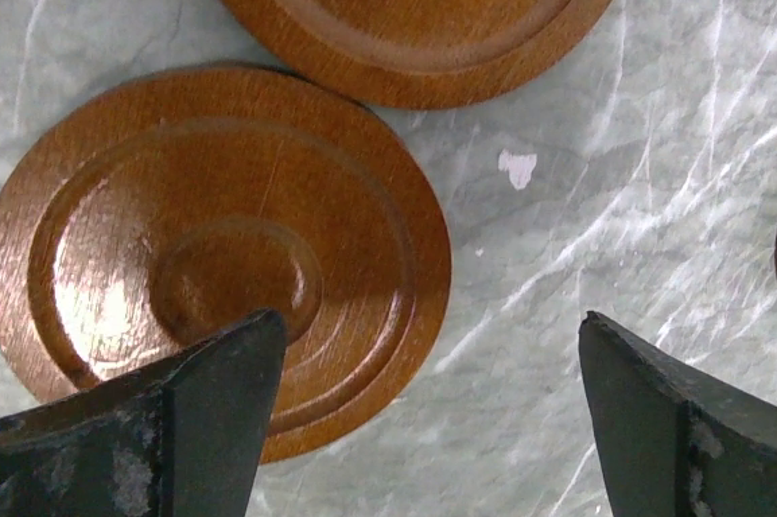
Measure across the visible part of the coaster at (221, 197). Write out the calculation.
Actual span ~ 10.8 cm
Opposite edges: (0, 194), (444, 313)
Span in the image = sqrt((444 - 0)**2 + (313 - 194)**2) = 460 px
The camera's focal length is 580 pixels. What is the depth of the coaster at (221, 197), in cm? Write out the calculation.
Distance = focal length * actual span / span in the image = 580 * 10.8 / 460 = 13.6 cm
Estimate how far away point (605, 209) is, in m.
0.18
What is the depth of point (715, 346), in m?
0.22
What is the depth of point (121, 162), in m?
0.13
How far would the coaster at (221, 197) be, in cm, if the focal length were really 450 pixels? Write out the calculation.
Distance = focal length * actual span / span in the image = 450 * 10.8 / 460 = 10.6 cm
